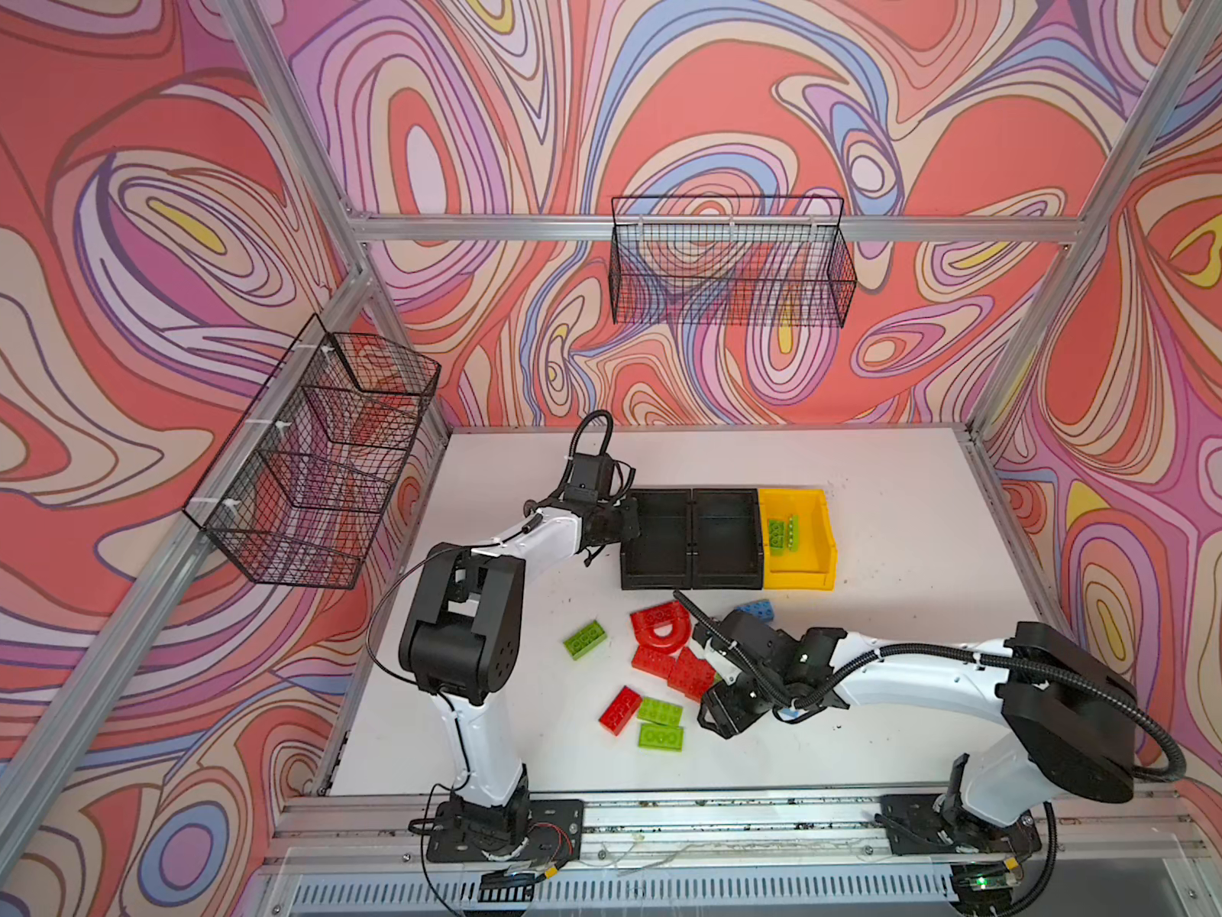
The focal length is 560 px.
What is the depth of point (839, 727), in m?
0.837
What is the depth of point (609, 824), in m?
0.760
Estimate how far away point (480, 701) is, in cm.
52.9
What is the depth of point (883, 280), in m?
1.042
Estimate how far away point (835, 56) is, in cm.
78.6
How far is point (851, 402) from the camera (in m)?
1.242
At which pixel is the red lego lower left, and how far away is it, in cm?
(626, 701), 83.9 cm
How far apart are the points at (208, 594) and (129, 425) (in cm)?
21.0
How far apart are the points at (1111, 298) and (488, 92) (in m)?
0.992
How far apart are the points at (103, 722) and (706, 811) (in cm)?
65.9
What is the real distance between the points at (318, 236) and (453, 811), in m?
0.849
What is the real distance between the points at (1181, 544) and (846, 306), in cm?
55.7
